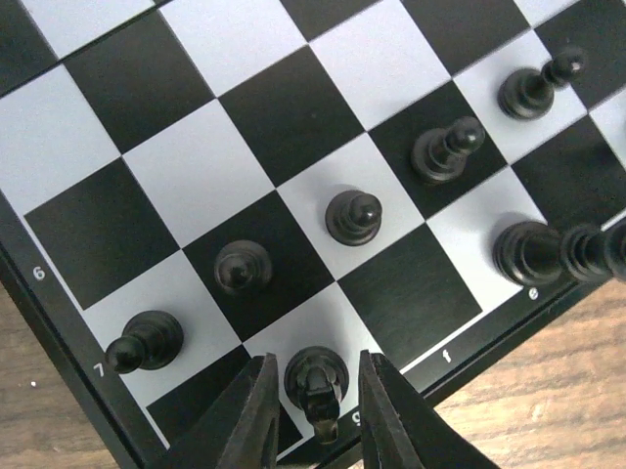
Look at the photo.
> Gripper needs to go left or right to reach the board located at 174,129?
Left
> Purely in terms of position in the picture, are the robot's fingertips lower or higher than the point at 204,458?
Higher
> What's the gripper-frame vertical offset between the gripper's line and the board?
Up by 5.4 cm
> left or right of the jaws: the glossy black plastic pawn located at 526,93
Right
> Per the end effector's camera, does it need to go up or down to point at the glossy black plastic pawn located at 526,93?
Up
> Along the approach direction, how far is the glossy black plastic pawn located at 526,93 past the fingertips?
Around 4.4 cm
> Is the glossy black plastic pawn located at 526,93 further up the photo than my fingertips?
Yes
